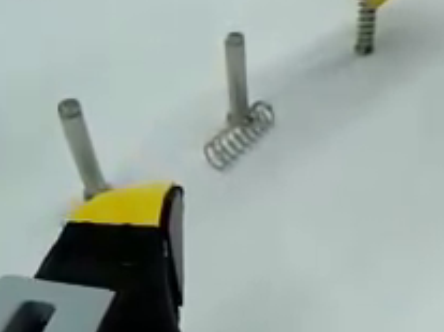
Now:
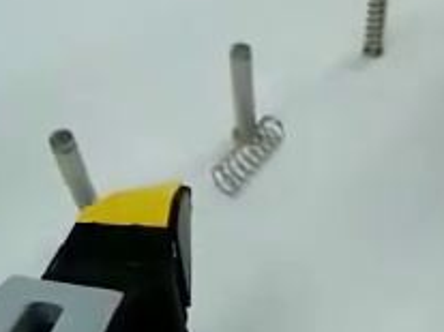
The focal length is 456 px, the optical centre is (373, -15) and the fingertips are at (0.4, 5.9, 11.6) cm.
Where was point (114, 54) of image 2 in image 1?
[120, 46]
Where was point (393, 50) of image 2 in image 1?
[384, 48]
